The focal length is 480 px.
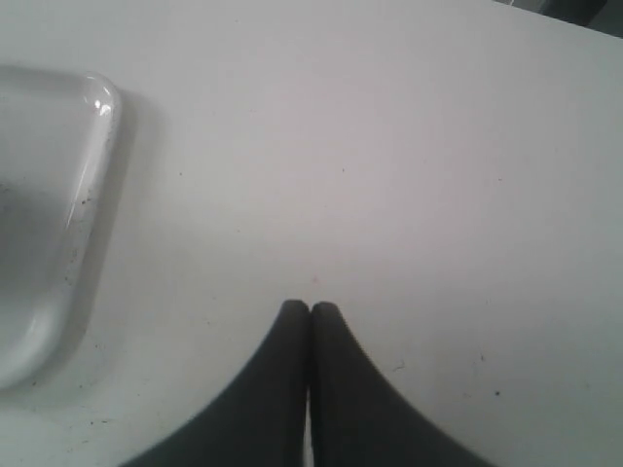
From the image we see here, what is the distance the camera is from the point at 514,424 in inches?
9.92

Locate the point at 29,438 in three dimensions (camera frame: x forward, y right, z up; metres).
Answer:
(0.213, -0.124, -0.100)

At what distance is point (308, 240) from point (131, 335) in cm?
10.8

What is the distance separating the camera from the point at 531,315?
285mm

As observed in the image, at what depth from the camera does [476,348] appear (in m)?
0.269

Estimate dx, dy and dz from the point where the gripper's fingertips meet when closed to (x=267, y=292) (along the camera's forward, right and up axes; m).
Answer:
(0.145, -0.023, -0.012)

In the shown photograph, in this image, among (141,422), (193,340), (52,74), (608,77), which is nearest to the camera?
(141,422)

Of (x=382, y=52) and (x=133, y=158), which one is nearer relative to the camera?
(x=133, y=158)

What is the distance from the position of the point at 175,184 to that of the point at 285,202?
0.220 feet

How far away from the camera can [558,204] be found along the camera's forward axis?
0.331 m

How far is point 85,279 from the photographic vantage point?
252 mm

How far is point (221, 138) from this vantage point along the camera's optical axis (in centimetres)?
31.2

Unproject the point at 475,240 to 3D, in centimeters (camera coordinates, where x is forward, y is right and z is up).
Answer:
(30.5, 10.5, -1.8)

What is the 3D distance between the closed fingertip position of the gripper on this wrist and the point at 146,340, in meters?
0.150

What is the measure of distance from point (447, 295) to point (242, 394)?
22.6 centimetres

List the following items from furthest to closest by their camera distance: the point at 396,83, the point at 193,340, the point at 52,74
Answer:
the point at 396,83 > the point at 52,74 > the point at 193,340

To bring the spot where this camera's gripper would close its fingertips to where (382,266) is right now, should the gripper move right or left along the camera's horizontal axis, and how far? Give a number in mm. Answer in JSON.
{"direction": "right", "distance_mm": 43}

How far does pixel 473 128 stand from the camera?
353 mm

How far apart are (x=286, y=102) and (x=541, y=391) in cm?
23.6

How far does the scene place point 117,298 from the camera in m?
0.250

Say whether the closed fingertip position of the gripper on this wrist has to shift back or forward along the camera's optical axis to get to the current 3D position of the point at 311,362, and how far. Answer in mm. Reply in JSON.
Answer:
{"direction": "back", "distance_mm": 24}

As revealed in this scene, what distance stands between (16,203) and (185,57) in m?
0.148

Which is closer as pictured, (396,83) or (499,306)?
(499,306)

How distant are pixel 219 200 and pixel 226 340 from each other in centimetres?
8.4

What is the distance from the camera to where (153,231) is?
0.892 feet

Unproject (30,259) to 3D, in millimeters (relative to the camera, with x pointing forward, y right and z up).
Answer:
(251, -145, -24)

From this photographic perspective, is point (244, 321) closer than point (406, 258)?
Yes
